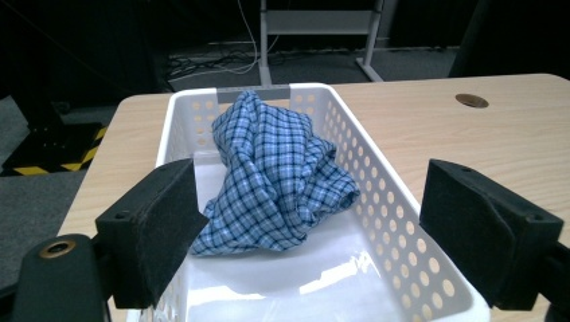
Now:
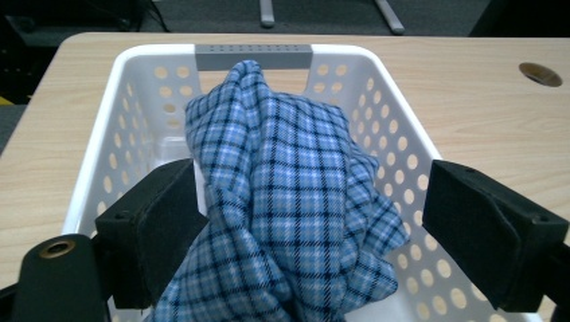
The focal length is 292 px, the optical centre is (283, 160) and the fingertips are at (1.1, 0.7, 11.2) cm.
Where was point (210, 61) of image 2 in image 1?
[226, 97]
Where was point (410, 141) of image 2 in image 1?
[358, 139]
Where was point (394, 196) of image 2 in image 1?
[351, 171]
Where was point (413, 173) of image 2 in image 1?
[361, 158]
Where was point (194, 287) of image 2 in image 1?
[229, 215]
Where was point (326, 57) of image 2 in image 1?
[299, 90]
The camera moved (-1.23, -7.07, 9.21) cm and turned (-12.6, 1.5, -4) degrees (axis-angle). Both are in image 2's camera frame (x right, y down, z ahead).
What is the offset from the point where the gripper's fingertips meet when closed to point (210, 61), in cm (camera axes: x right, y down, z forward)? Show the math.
Match in image 1: (226, 97)
Lens distortion: small
Corrected for the turn = (226, 97) rotated by (12.6, -1.5, 4) degrees = (220, 20)
Parallax in y = 20 − 61 = -41 px
Pixels from centre = 20 − 160 = -140 px
Depth = (focal length × move down − pixels from centre × move ahead) / parallax = (292 × (-7.07) − (-140) × 9.21) / (-41) = (-2064.44 − (-1289.4)) / (-41) = -775.04 / (-41) = 18.9 cm
Right of the camera = (x − centre x) × depth / focal length = (210 − 283) × 18.9 / 292 = -4.7 cm
Down from the camera = (y − centre y) × depth / focal length = (61 − 160) × 18.9 / 292 = -6.4 cm
Offset = (right, down, depth) − fingertips = (-4.7, -6.4, 18.9) − (1.1, 0.7, 11.2) = (-5.8, -7.1, 7.7) cm
Between the fingers? no
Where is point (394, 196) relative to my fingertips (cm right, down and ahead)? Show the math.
Match in image 1: (351, 171)
Lens distortion: small
Corrected for the turn = (351, 171) rotated by (12.6, -1.5, 4) degrees = (345, 111)
Parallax in y = 111 − 196 = -85 px
Pixels from centre = 111 − 160 = -49 px
Depth = (focal length × move down − pixels from centre × move ahead) / parallax = (292 × (-7.07) − (-49) × 9.21) / (-85) = (-2064.44 − (-451.29)) / (-85) = -1613.15 / (-85) = 19.0 cm
Right of the camera = (x − centre x) × depth / focal length = (394 − 283) × 19.0 / 292 = 7.2 cm
Down from the camera = (y − centre y) × depth / focal length = (196 − 160) × 19.0 / 292 = 2.3 cm
Offset = (right, down, depth) − fingertips = (7.2, 2.3, 19.0) − (1.1, 0.7, 11.2) = (6.1, 1.6, 7.8) cm
Between the fingers? no
